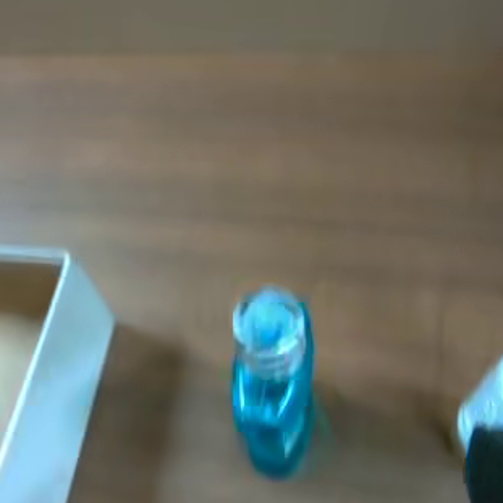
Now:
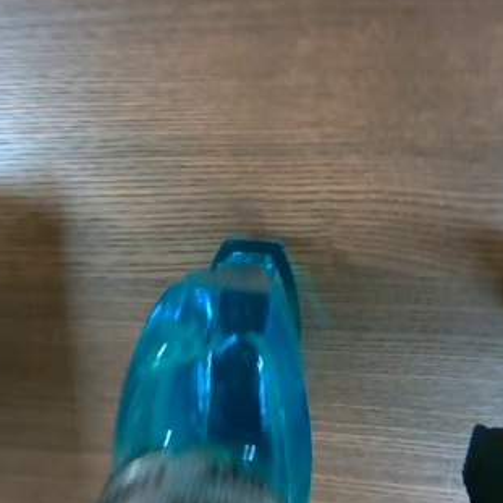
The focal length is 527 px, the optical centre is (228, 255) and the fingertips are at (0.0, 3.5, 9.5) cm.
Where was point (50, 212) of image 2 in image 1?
[175, 352]
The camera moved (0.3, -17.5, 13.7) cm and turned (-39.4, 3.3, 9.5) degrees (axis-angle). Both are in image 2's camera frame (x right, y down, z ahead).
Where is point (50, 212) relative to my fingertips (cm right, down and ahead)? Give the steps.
Same point in image 1: (175, 352)
Lens distortion: small
Corrected for the turn = (175, 352) rotated by (39.4, -3.3, -9.5) degrees = (120, -23)
Shift in y = -23 − 212 = -235 px
Pixels from centre = -23 − 255 = -278 px
Depth = (focal length × move down − pixels from centre × move ahead) ÷ shift = (527 × (-17.5) − (-278) × 13.7) ÷ (-235) = (-9222.5 − (-3808.6)) ÷ (-235) = -5413.9 ÷ (-235) = 23.0 cm
Right of the camera = (x − centre x) × depth ÷ focal length = (50 − 228) × 23.0 ÷ 527 = -7.8 cm
Down from the camera = (y − centre y) × depth ÷ focal length = (212 − 255) × 23.0 ÷ 527 = -1.9 cm
From the fingertips = (right, down, depth) − fingertips = (-7.8, -1.9, 23.0) − (0.0, 3.5, 9.5) = (-7.8, -5.4, 13.5) cm
Between the fingers? no
